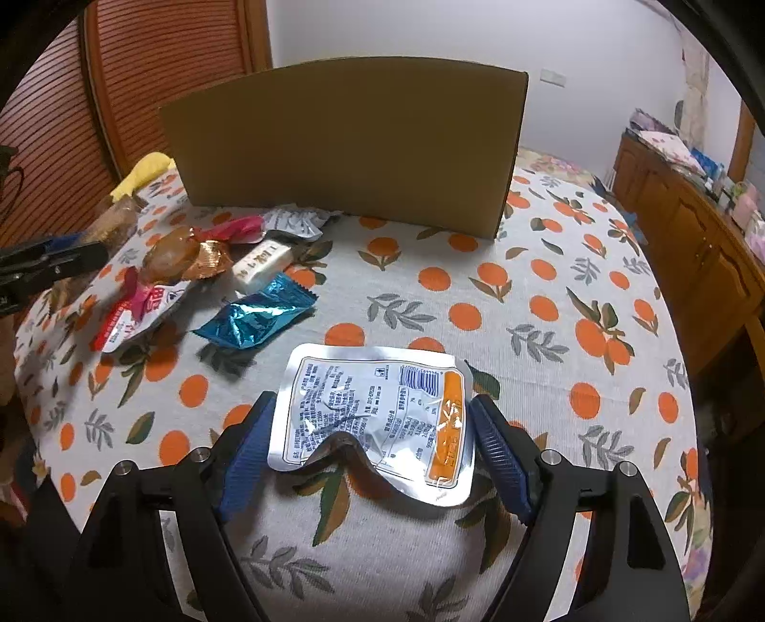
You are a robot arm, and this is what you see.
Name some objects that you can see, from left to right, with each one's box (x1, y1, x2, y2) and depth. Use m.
- yellow object: [111, 152, 175, 201], 0.498 m
- brown wrapped candy: [139, 226, 201, 285], 0.158 m
- brown cardboard box: [161, 57, 528, 238], 0.156 m
- blue foil candy: [193, 273, 317, 350], 0.139 m

